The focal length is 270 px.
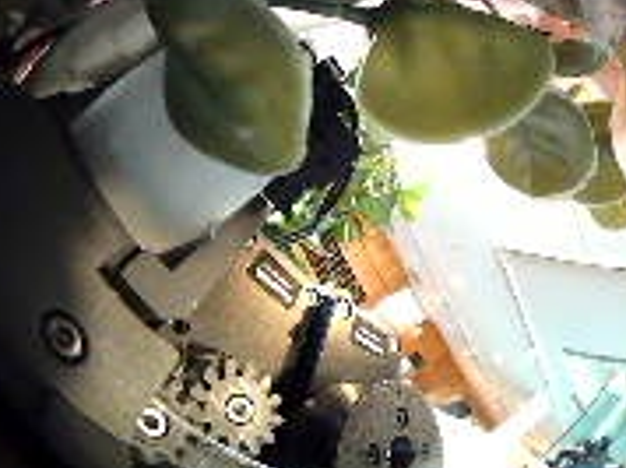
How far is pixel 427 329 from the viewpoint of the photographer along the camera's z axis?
722.8 centimetres

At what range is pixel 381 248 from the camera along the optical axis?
6933 millimetres

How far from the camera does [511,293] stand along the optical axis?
2.80 meters

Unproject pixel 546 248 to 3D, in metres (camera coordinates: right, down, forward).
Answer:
(1.918, 0.337, 1.845)

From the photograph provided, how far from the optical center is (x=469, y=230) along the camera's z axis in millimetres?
2947

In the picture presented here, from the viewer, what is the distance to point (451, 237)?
351.0cm

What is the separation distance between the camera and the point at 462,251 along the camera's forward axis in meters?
3.41

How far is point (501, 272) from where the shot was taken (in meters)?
2.79

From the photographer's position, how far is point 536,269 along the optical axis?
2.14 meters

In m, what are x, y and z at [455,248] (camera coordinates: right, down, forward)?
(1.935, 0.323, 3.585)

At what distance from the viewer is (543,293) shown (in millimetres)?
2234

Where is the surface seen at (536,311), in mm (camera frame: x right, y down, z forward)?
(2318, 1166, 2511)
